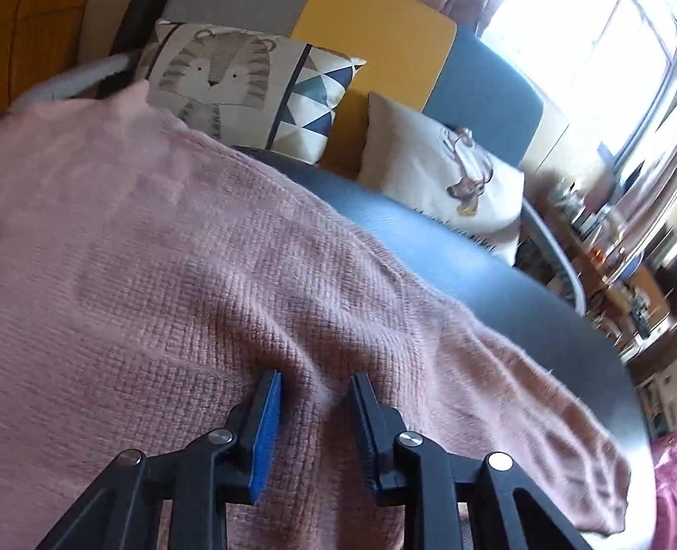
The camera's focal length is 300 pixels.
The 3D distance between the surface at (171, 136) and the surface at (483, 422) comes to 32.3 cm.
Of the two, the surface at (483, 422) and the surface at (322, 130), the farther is the surface at (322, 130).
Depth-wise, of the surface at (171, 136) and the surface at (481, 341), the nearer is the surface at (481, 341).
